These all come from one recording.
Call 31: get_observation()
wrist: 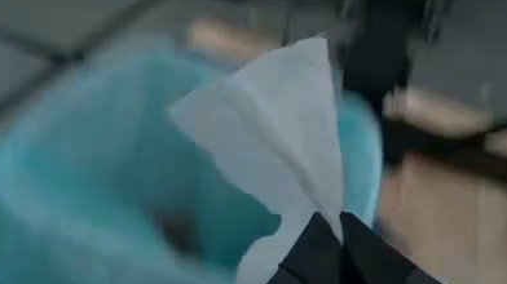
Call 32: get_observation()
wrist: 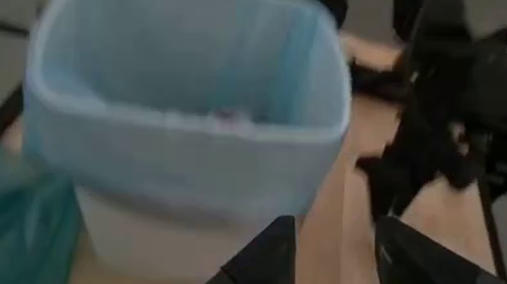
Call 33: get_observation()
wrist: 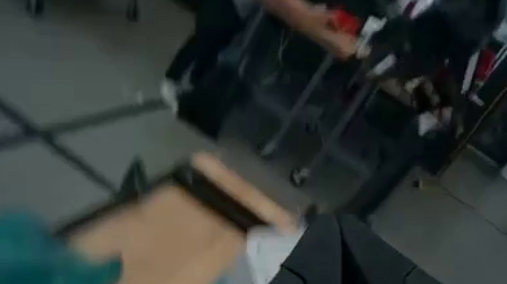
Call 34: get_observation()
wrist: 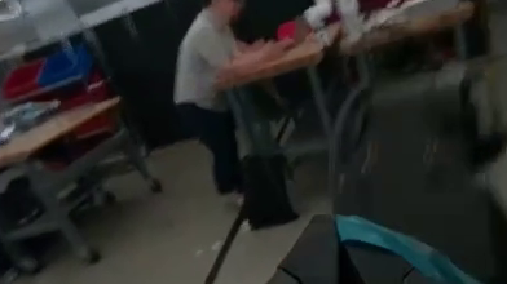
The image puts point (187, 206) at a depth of 360.9 cm.
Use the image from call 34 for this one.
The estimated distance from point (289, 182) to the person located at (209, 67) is 92.3 cm.
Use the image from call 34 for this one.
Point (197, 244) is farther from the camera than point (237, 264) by 41.6 cm.
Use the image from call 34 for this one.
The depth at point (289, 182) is 284.3 cm.
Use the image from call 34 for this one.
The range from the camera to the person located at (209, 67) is 277.7 cm.
